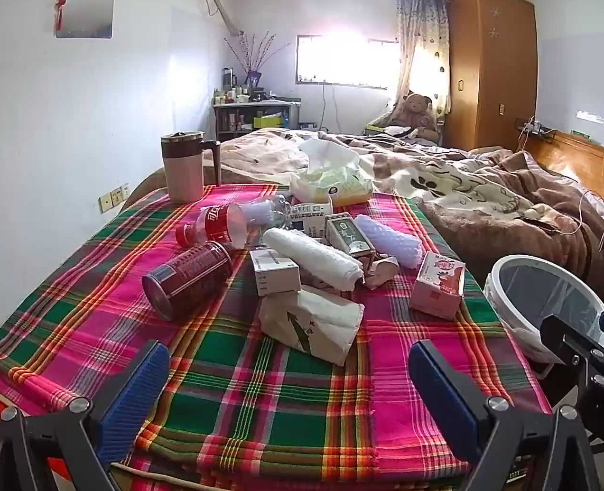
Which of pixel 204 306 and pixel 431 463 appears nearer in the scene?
pixel 431 463

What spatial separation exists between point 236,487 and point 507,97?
248.9 centimetres

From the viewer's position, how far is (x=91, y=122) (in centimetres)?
105.9

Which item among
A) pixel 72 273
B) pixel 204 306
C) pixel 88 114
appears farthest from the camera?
pixel 88 114

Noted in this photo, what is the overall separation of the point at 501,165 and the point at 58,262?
2.235 meters

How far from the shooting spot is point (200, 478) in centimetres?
12.7

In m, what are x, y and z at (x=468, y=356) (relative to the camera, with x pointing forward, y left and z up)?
(0.218, -0.151, -0.097)

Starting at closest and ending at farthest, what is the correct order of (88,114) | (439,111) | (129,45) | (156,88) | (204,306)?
1. (204,306)
2. (88,114)
3. (129,45)
4. (156,88)
5. (439,111)

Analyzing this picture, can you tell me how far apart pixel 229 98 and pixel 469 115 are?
6.675 feet

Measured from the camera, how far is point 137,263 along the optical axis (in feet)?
1.106

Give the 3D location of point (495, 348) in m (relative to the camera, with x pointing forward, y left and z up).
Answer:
(0.226, -0.189, -0.097)

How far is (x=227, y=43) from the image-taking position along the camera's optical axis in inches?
89.47

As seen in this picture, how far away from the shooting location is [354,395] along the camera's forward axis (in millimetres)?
191

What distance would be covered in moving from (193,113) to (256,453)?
2.357 m

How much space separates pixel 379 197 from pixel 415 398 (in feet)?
1.496

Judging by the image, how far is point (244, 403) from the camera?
0.180m

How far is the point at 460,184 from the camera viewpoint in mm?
885

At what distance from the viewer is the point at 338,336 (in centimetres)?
21.7

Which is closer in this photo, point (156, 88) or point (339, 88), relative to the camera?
point (156, 88)

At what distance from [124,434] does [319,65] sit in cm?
297.4

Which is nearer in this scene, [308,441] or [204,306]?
[308,441]

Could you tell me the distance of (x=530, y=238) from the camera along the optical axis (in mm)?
626

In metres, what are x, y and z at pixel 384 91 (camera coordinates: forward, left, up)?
(2.452, -0.800, 1.485)
